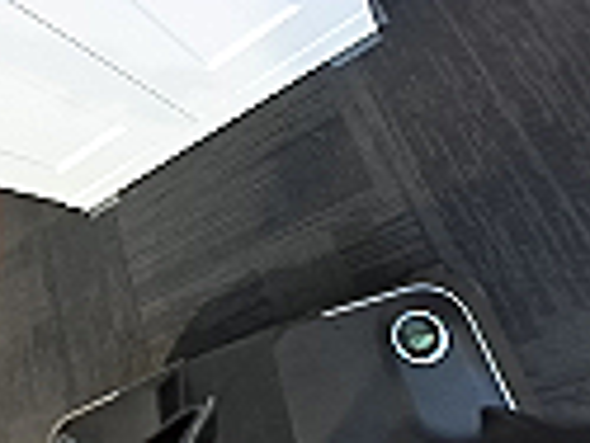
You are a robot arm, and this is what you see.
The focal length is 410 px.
> Tell me how far into the scene the point at column 450, row 341 sits, measured from the camera. Roughly is fine. Say it as you would aloud.
forty-three centimetres
> Given 30 centimetres, is the point at column 299, row 402 nearer the camera than that? (yes/no)
no
> Please verify whether the lens is less than 200 centimetres from the point at column 101, row 261. (yes/no)
yes
> From where this photo was taken, how far away is the point at column 266, row 35? Roughly is fine. Say it as you would aloud.
seventy-three centimetres
> Which has the larger distance to the camera, the point at column 535, row 346 or the point at column 408, row 341?
the point at column 535, row 346
